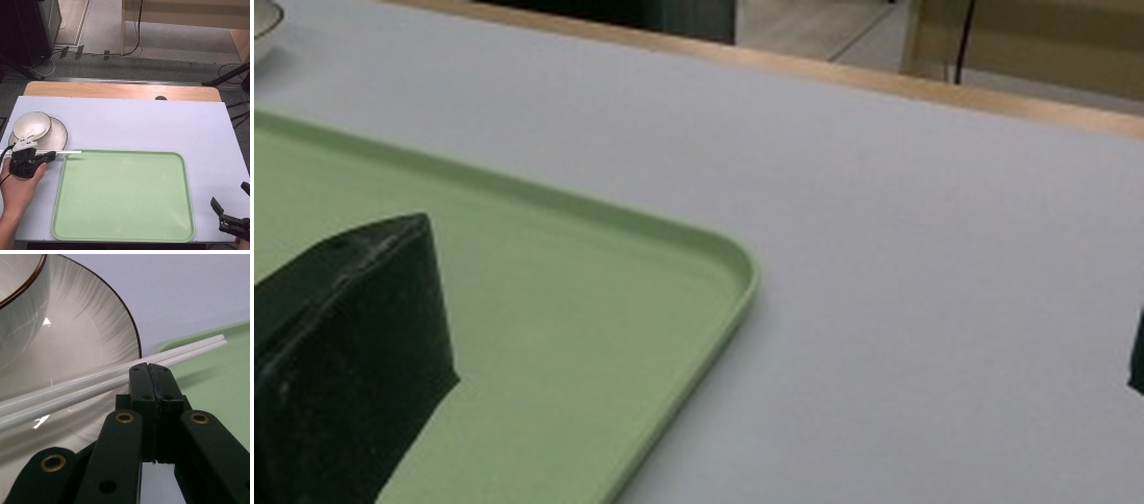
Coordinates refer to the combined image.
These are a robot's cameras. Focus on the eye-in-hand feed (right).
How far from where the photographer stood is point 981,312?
279 millimetres

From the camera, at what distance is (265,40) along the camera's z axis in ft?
1.555

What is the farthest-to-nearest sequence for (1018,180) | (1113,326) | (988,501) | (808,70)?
(808,70) → (1018,180) → (1113,326) → (988,501)

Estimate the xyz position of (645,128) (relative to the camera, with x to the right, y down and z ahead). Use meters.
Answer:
(-0.031, -0.073, 0.429)

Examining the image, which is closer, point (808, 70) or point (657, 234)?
point (657, 234)

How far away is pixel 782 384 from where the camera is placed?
24.8 centimetres

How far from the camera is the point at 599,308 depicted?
27.8 centimetres

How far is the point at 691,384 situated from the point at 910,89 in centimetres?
39.9

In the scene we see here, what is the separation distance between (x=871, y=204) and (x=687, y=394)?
0.163 meters

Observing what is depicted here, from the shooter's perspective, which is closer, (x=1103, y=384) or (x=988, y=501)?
(x=988, y=501)

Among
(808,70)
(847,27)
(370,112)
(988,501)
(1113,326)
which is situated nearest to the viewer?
(988,501)

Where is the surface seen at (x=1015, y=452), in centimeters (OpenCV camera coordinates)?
(10.1, 6.4, 21.8)

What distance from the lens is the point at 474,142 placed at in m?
0.413

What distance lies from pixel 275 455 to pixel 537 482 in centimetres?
15.7

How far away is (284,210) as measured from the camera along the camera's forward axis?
34.3cm

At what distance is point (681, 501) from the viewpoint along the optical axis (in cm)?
20.8

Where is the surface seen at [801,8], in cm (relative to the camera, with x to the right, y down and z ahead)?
(42.7, -99.6, 289.5)

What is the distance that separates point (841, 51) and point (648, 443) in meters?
2.367

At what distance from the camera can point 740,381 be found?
251mm

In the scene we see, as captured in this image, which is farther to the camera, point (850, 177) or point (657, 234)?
point (850, 177)

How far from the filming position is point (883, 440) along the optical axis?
225mm

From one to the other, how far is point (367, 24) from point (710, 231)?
1.422ft

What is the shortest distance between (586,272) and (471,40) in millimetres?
343
